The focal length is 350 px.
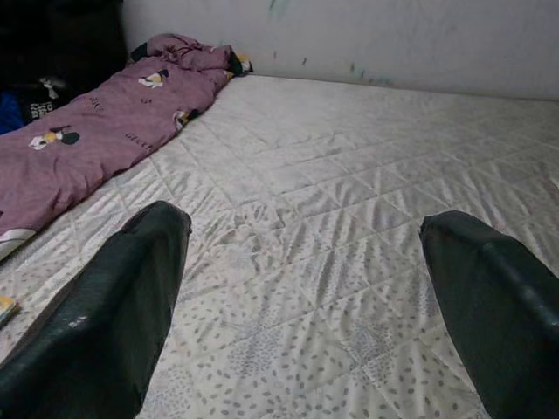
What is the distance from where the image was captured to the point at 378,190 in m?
0.765

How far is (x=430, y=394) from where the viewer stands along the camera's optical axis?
415 mm

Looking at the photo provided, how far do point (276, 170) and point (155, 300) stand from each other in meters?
0.763

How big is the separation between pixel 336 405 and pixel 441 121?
919mm

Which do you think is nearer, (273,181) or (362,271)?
(362,271)

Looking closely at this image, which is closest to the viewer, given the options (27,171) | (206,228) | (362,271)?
(362,271)

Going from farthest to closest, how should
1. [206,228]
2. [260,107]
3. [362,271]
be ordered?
[260,107] → [206,228] → [362,271]

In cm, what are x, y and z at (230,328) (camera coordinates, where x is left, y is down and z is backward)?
(6.7, 17.1, -48.8)

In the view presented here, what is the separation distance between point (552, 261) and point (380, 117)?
0.629 metres

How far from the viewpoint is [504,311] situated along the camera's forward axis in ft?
0.222

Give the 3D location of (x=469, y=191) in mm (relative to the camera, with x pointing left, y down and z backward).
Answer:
(-413, -29, -765)

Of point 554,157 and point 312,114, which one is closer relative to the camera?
point 554,157

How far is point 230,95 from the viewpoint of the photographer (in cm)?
124.5

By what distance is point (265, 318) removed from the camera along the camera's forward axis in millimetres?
501

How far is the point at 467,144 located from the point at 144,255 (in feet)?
3.400

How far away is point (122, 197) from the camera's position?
74.8cm

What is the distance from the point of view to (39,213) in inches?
25.97

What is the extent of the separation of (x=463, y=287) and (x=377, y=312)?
1.508 ft

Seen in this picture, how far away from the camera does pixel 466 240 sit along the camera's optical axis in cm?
8.0

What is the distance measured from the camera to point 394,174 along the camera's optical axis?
0.818 metres

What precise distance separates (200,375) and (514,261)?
1.443 ft

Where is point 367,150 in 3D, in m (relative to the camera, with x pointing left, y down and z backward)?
(-0.228, -0.140, -0.912)

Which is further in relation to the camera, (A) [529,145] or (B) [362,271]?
(A) [529,145]
